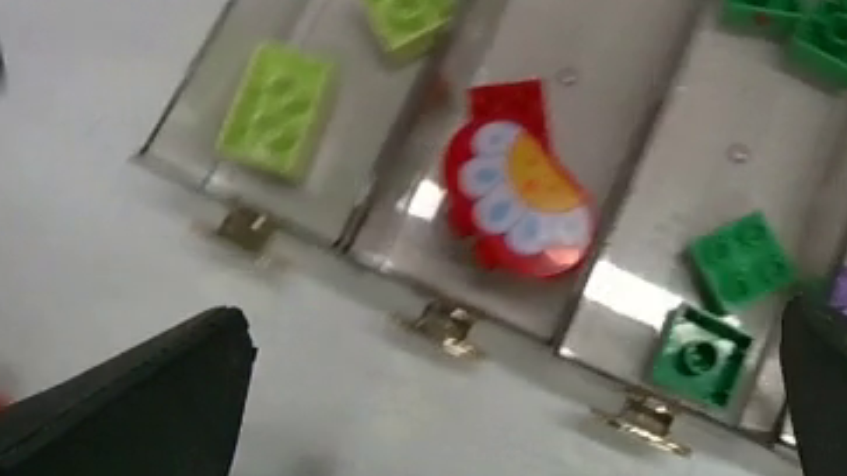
### To push the green brick near [274, 122] off the farther of the photo's left and right edges, which side of it do I poke, left or right? Format: JSON
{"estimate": "left"}

### With x increasing rightward, is the step dx from the image centre to the green brick near [274, 122] positive? Format: JSON
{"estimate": "no"}

